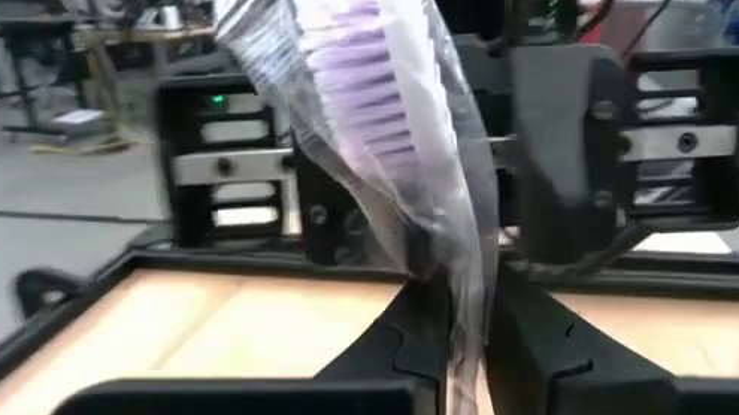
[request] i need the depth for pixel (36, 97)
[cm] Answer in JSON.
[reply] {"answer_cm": 457.1}
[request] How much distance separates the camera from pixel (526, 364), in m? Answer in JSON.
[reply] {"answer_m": 0.068}
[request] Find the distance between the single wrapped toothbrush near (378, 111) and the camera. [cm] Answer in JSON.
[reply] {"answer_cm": 8.9}
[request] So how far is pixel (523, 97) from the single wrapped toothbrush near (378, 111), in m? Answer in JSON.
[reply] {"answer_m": 0.051}
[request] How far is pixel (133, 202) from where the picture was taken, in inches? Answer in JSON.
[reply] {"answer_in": 121.0}
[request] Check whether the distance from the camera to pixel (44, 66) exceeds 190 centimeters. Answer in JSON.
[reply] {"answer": true}
